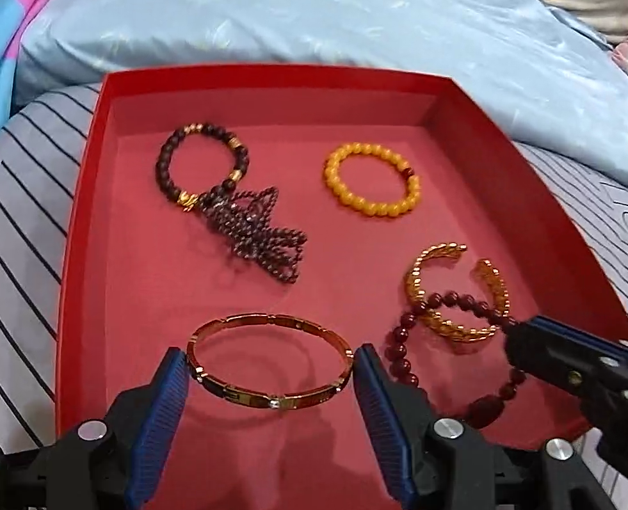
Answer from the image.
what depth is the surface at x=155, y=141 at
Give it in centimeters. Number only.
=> 22.7
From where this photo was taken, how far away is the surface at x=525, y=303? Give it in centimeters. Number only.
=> 20.7
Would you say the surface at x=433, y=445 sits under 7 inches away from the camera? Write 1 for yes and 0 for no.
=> 1
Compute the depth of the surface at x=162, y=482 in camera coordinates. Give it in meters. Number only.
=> 0.121
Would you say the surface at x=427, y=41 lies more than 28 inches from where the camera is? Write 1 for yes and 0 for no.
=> 0
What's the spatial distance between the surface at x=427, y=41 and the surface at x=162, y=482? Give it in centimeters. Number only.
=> 41.6
